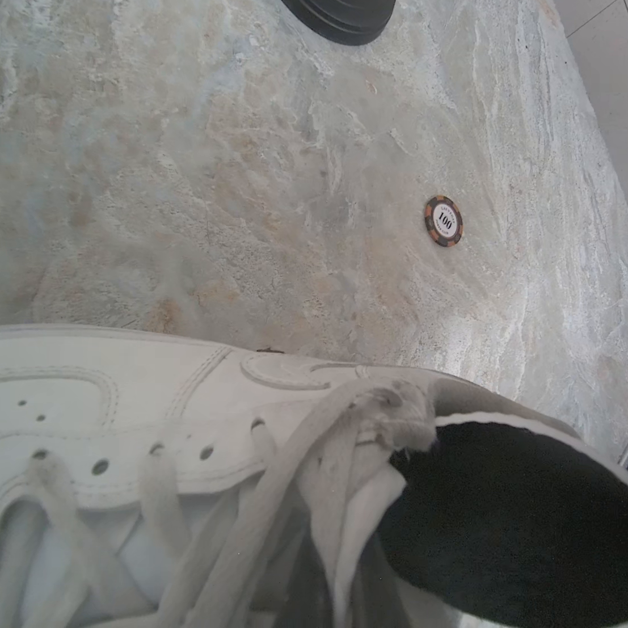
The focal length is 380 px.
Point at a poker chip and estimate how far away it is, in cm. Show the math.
Pixel: (443, 222)
Endpoints: (435, 196), (451, 245)
Size in pixels = sqrt((451 - 435)^2 + (245 - 196)^2) = 52 px
Real size: about 3.9 cm
Depth = focal length * real size / size in pixels = 380 * 3.9 / 52 = 28.5 cm
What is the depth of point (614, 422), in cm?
39.8
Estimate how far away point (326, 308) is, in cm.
24.3
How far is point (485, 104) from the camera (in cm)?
35.8
